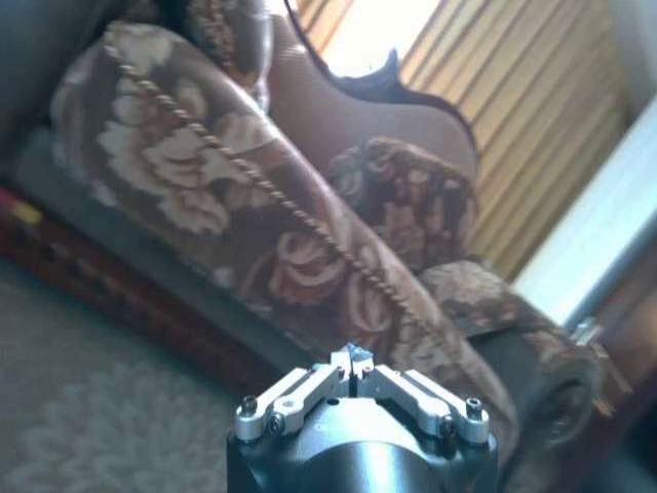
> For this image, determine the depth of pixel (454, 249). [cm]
approximately 158.5 cm
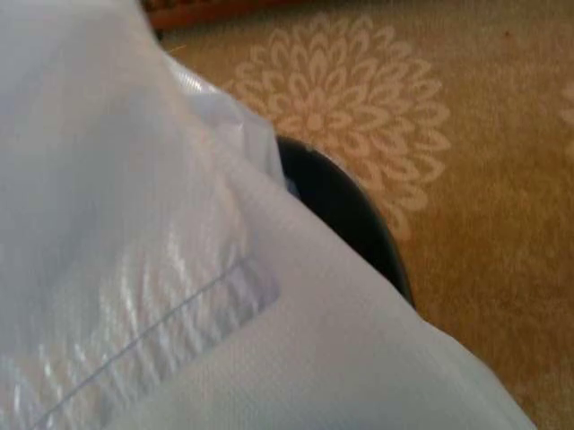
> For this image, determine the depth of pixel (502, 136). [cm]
approximately 44.0 cm
